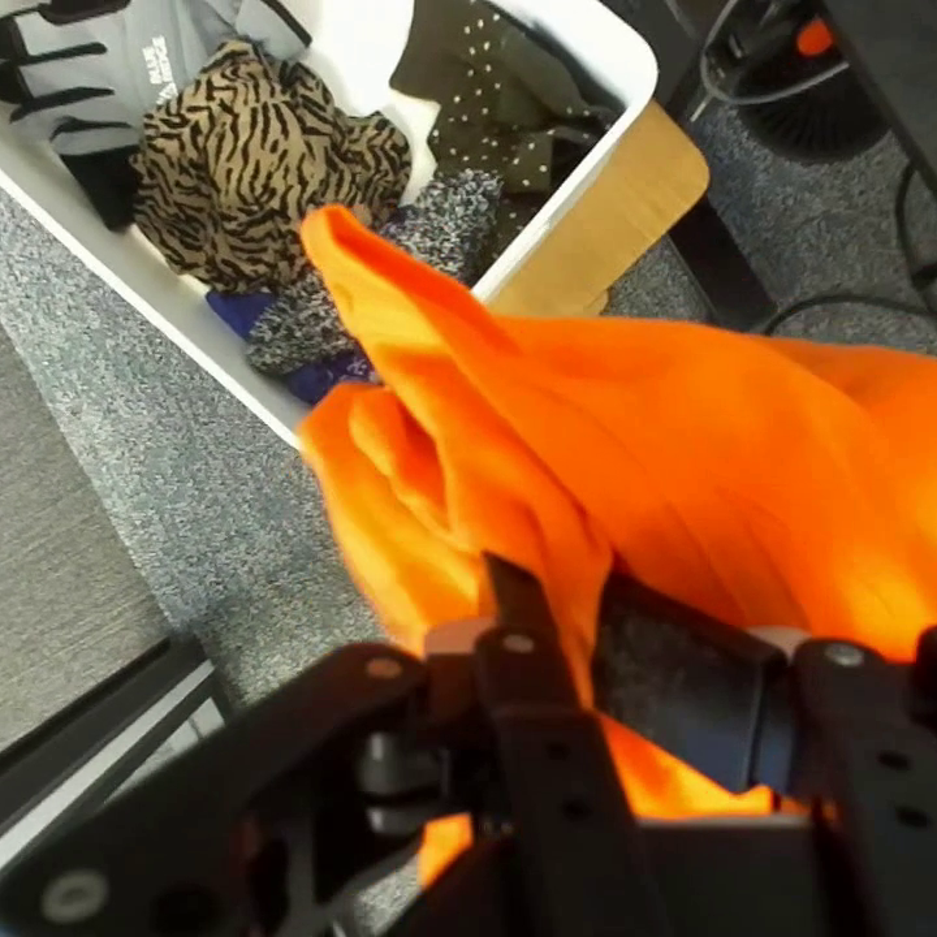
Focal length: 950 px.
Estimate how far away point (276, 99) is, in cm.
64.1
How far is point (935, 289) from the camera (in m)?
1.284
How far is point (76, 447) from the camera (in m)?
1.448
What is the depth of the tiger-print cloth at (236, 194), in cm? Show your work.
True span ≈ 16.4 cm
Opposite edges: (167, 259), (333, 104)
Span in the image = √((333 − 167)² + (259 − 104)²) = 227 px
Distance = focal length × true span ÷ span in the image = 950 × 16.4 ÷ 227 = 68.6 cm
